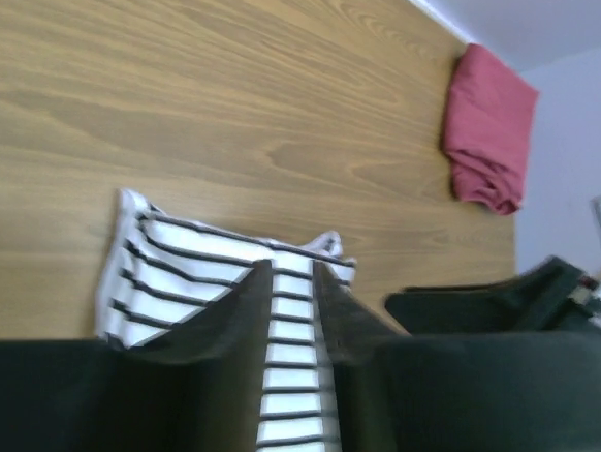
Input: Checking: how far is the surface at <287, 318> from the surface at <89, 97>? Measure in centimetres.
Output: Best guess: 21.8 centimetres.
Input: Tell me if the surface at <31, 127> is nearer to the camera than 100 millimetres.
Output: no
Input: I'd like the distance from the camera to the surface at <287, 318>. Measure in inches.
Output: I'd estimate 13.5 inches.
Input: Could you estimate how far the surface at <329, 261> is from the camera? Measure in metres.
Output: It's 0.372 metres away.
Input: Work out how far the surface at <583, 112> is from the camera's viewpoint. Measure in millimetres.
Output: The surface at <583, 112> sits about 655 millimetres away.
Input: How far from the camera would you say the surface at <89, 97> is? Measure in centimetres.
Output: I'd say 25.4 centimetres.
